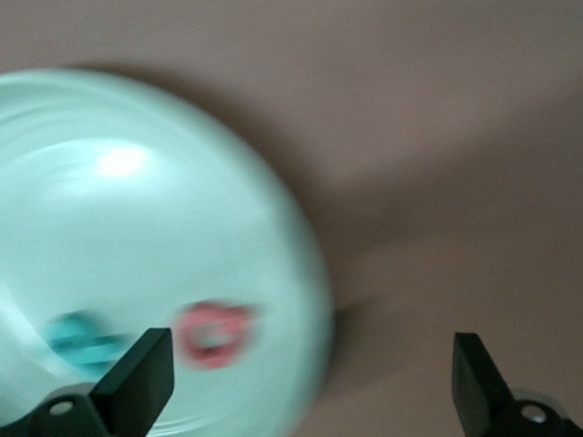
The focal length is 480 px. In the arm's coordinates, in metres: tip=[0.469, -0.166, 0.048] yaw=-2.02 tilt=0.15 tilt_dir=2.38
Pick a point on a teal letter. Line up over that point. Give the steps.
Teal letter: pixel (80, 340)
Going straight down, the gripper lands at: (326, 283)
Gap right in the picture ≈ -0.117 m
Gap up in the picture ≈ -0.026 m
Picture right, in the arm's axes = (cos(yaw), sin(yaw)) = (cos(-2.02), sin(-2.02)) = (-0.434, -0.901)
Picture up, in the arm's axes = (-sin(yaw), cos(yaw)) = (0.901, -0.434)
Move = gap right × picture right + gap up × picture up = -0.117 × (-0.434, -0.901) + (-0.026) × (0.901, -0.434) = (0.027, 0.117) m
Goal = tip + move = (0.469, -0.166) + (0.027, 0.117) = (0.496, -0.049) m
Length of the move = √(0.027² + 0.117²) = 0.120 m
Lined up to begin with (within 0.02 m)? 0.120 ≥ 0.02, so no
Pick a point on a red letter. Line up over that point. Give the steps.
Red letter: pixel (215, 332)
Going straight down, the gripper lands at: (326, 283)
Gap right in the picture ≈ -0.051 m
Gap up in the picture ≈ -0.020 m
Picture right, in the arm's axes = (cos(yaw), sin(yaw)) = (cos(-2.02), sin(-2.02)) = (-0.434, -0.901)
Picture up, in the arm's axes = (-sin(yaw), cos(yaw)) = (0.901, -0.434)
Move = gap right × picture right + gap up × picture up = -0.051 × (-0.434, -0.901) + (-0.020) × (0.901, -0.434) = (0.004, 0.055) m
Goal = tip + move = (0.469, -0.166) + (0.004, 0.055) = (0.473, -0.111) m
Length of the move = √(0.004² + 0.055²) = 0.055 m
Lined up to begin with (within 0.02 m)? 0.055 ≥ 0.02, so no
